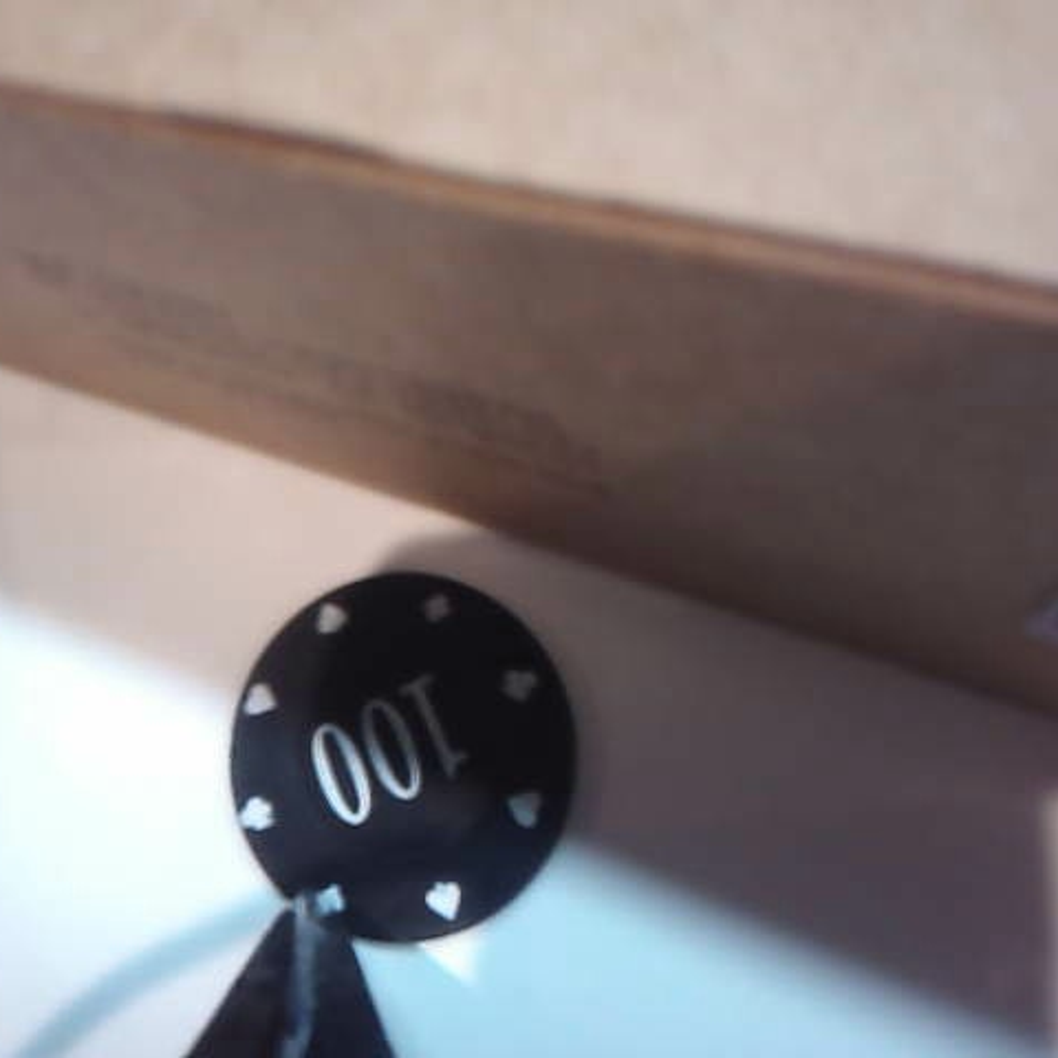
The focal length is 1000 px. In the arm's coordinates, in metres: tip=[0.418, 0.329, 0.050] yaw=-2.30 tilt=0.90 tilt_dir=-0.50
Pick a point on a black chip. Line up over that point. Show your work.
Black chip: at (402, 757)
Spot straight below the gripper: (342, 911)
Error right in the image ≈ 0.007 m
Error up in the image ≈ 0.015 m
Image right, in the arm's axes = (cos(yaw), sin(yaw)) = (cos(-2.30), sin(-2.30)) = (-0.666, -0.746)
Image up, in the arm's axes = (-sin(yaw), cos(yaw)) = (0.746, -0.666)
Move = error right × image right + error up × image up = 0.007 × (-0.666, -0.746) + 0.015 × (0.746, -0.666) = (0.007, -0.015) m
New position = tip + move = (0.418, 0.329) + (0.007, -0.015) = (0.425, 0.314) m
Distance to move = √(0.007² + (-0.015)²) = 0.017 m
Lined up already (within 0.02 m)? 0.017 < 0.02, so yes
